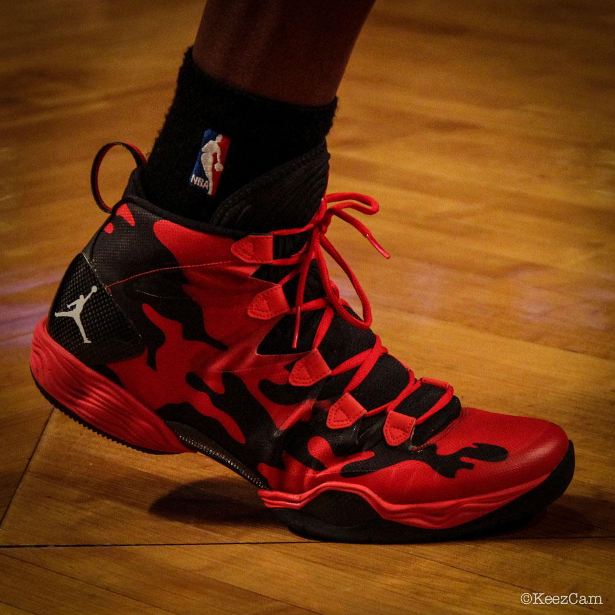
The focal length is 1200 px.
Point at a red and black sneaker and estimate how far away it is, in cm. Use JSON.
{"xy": [278, 369], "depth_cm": 70.8}
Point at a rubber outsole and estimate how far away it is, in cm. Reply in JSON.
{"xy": [368, 522], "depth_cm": 70.3}
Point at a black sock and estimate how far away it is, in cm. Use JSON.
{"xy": [224, 142], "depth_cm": 66.2}
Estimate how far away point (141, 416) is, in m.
0.719
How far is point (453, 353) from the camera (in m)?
0.887
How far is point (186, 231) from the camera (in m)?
0.674
